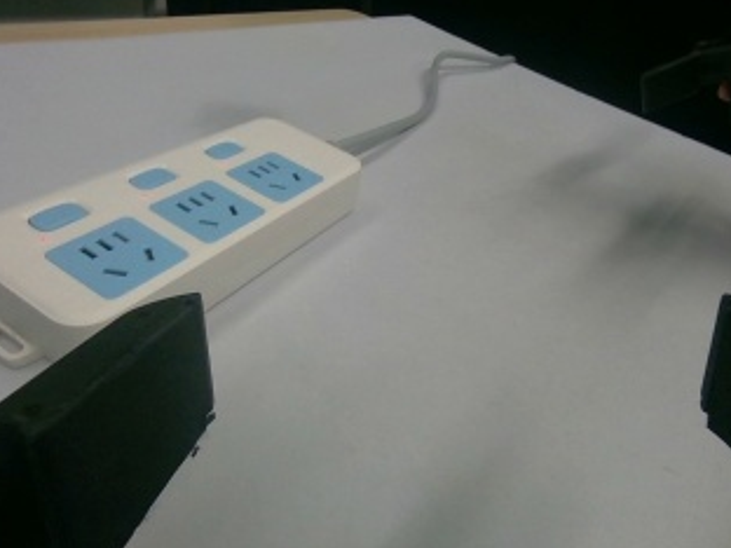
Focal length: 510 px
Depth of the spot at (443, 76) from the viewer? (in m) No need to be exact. 0.49 meters
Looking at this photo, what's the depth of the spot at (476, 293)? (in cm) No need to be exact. 25 centimeters
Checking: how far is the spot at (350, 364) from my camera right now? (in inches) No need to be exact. 8 inches
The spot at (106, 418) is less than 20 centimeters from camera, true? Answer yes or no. yes
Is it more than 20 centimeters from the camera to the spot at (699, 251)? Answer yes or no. yes
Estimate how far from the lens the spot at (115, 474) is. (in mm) 66 millimeters
